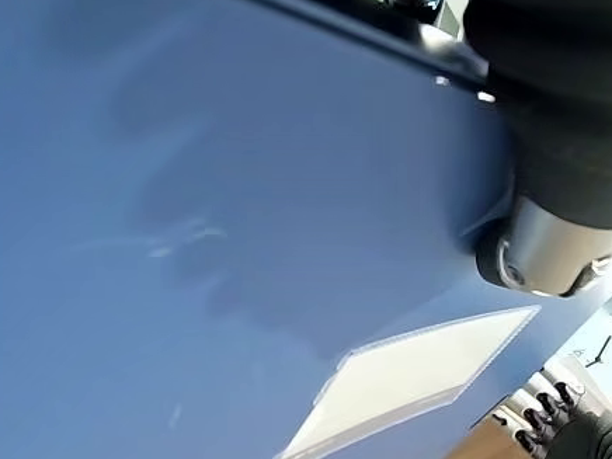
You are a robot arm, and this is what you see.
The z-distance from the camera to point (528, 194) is 3.5 inches.
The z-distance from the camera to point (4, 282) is 3.4 inches.
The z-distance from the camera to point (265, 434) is 6.1 inches.
